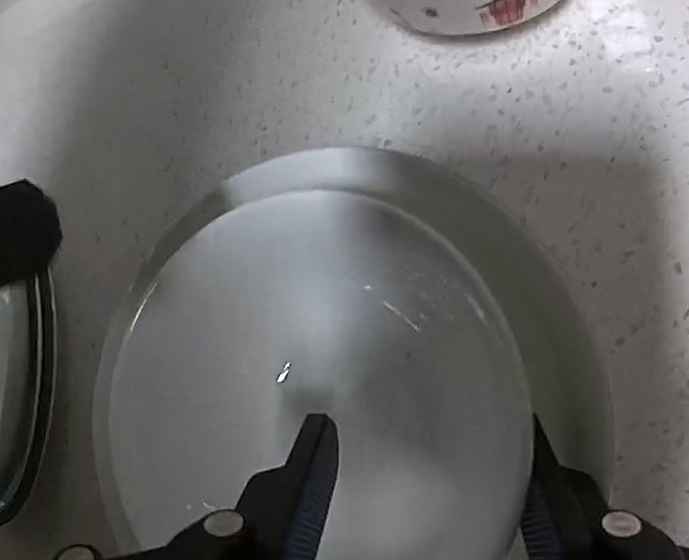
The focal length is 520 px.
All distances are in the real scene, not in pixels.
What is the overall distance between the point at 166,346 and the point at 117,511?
0.049 metres

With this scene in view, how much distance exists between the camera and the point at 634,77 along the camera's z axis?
162 millimetres

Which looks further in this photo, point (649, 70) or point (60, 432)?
point (60, 432)

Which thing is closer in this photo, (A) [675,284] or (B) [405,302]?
(B) [405,302]

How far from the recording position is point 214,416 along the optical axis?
0.131 metres

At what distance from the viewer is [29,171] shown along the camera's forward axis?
0.332 metres

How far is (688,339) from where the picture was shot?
0.136m

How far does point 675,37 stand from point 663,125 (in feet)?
0.146

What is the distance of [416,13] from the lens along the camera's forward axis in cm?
16.4

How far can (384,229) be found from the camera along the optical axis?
4.43 inches

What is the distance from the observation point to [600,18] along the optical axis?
0.173m

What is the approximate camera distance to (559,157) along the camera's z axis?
0.553 ft

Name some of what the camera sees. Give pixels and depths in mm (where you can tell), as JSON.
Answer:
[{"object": "larger white plate", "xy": [573, 319]}, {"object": "small white plate", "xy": [315, 335], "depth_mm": 130}]

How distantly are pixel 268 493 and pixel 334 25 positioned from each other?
21.4 cm

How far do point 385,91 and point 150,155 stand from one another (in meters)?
0.136

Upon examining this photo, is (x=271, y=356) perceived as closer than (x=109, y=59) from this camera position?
Yes

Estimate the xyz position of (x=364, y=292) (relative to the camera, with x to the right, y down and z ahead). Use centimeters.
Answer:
(0.5, 0.3, 12.1)

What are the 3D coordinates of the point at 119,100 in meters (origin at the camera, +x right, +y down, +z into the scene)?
(-0.147, -0.113, 0.294)
